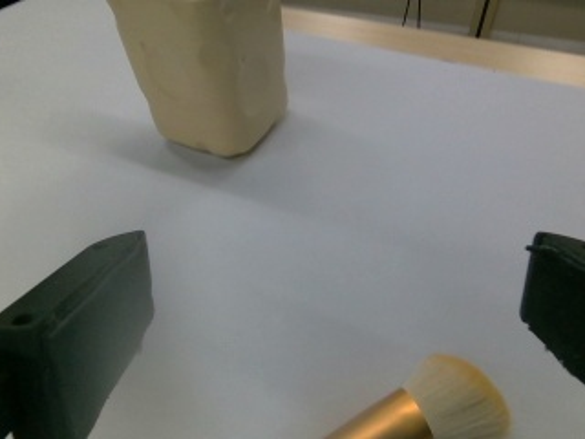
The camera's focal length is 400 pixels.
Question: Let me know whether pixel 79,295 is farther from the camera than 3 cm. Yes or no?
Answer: Yes

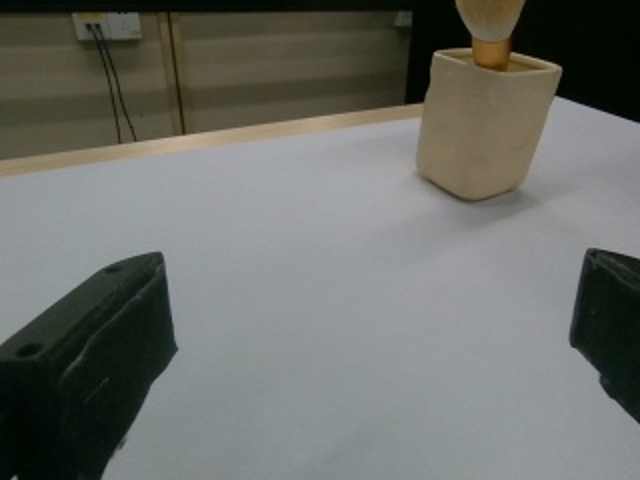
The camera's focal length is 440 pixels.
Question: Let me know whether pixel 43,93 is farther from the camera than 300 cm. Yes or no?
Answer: No

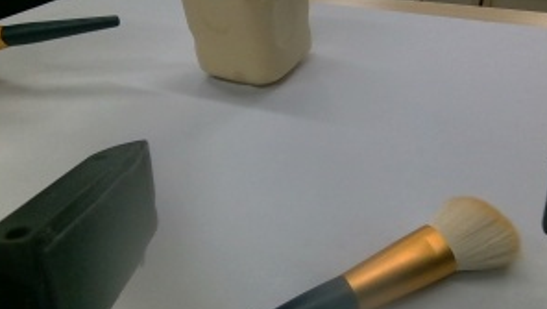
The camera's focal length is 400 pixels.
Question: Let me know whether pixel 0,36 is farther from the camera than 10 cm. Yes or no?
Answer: Yes

